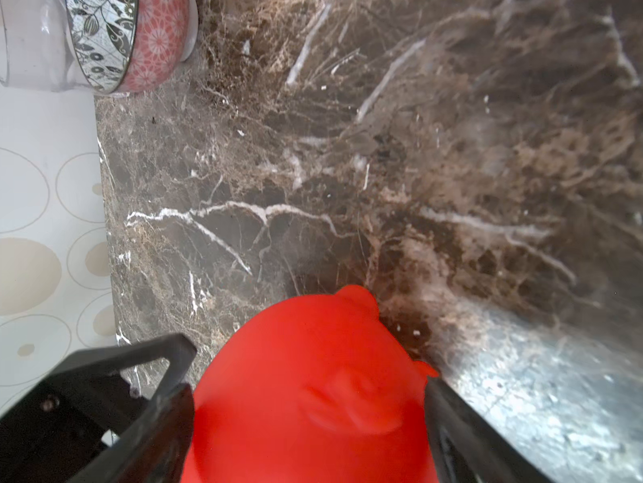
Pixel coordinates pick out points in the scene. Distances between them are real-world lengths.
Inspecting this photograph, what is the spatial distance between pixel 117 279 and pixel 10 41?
0.907ft

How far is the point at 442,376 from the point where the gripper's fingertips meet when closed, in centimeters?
7.9

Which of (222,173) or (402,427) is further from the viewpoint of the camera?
(222,173)

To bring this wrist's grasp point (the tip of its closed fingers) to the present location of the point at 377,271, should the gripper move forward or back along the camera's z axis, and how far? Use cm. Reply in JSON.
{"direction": "forward", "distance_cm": 5.5}

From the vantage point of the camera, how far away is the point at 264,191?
18.8 centimetres

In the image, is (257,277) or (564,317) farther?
(257,277)

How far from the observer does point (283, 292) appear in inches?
7.61

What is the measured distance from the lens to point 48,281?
39.2 cm

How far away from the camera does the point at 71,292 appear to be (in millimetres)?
418

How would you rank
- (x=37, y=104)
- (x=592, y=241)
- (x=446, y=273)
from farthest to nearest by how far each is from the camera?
(x=37, y=104), (x=446, y=273), (x=592, y=241)

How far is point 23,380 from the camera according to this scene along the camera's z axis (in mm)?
395

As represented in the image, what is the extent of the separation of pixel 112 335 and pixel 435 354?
0.576 metres

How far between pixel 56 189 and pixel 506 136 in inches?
20.99

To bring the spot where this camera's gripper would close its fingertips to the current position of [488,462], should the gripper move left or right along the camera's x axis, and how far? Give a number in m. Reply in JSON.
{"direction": "right", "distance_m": 0.043}

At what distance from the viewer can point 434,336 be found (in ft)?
0.454

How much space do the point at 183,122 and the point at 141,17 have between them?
0.088 meters

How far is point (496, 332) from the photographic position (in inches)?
4.84

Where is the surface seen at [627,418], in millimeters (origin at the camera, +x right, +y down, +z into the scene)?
(111, 60, 104)

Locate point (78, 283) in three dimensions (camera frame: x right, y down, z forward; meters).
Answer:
(-0.400, 0.065, 0.425)

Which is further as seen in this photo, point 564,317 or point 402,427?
point 564,317

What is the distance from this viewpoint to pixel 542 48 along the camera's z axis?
101 millimetres

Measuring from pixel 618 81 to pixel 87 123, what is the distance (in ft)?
1.797

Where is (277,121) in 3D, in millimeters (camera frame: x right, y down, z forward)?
(-29, -72, 173)

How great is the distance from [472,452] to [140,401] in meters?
0.185

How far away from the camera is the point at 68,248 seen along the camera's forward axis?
15.82 inches

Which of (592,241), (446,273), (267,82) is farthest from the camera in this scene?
(267,82)

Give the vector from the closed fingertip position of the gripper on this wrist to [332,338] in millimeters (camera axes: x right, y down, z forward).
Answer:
(8, -18, 2)
